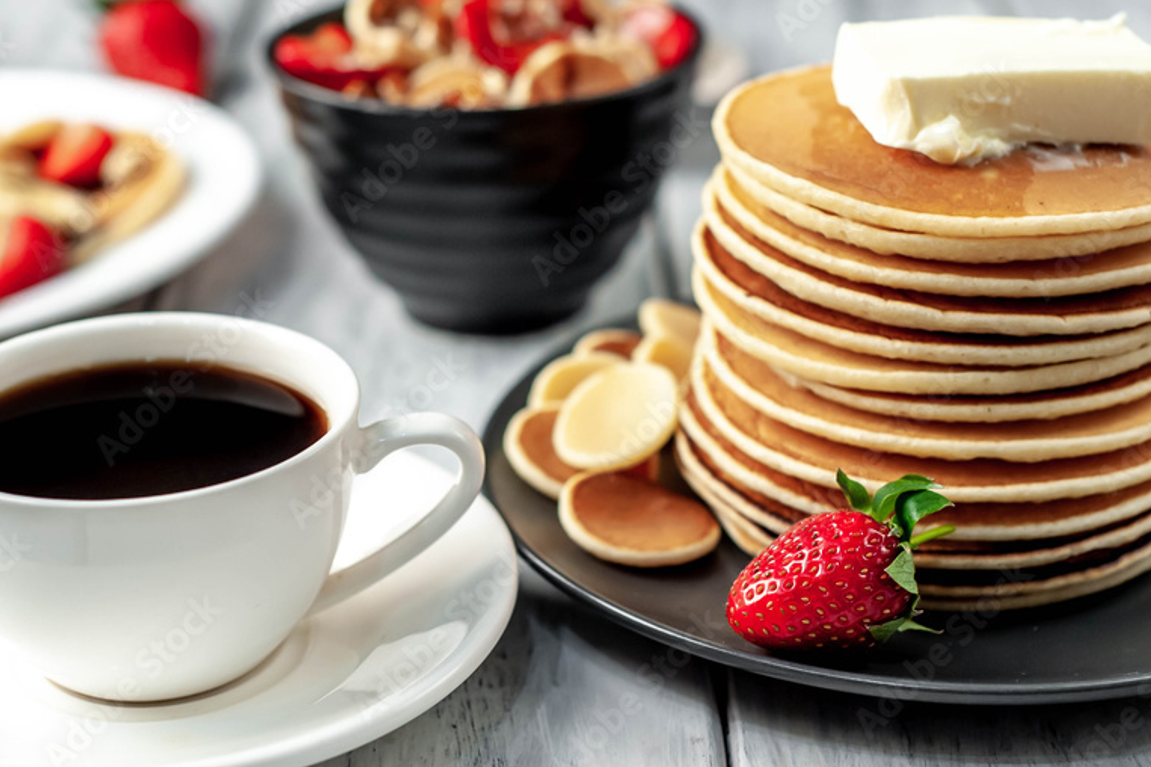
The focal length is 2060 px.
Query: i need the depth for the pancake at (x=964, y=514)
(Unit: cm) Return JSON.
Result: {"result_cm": 46.9}
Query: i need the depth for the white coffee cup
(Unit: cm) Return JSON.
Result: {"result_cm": 41.6}
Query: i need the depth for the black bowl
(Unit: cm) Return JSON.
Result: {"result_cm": 60.9}
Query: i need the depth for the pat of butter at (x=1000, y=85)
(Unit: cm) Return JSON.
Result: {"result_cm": 47.1}
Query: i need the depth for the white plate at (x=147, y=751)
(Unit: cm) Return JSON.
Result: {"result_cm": 42.5}
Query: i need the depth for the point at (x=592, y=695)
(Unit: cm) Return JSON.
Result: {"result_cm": 47.2}
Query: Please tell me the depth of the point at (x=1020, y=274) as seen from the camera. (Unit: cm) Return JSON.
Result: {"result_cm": 45.2}
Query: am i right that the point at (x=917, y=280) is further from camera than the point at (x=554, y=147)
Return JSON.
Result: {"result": false}
